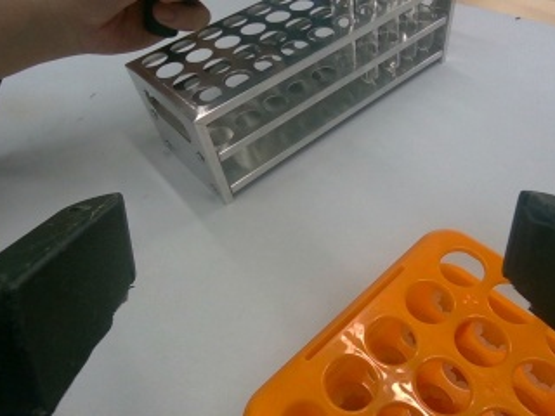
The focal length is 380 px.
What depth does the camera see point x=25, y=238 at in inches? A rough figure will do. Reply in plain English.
I'd estimate 3in.
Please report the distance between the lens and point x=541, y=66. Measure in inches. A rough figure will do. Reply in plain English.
It's 12in away.
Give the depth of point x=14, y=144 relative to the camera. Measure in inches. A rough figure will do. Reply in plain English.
Roughly 14in from the viewpoint.
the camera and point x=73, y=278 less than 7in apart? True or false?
true
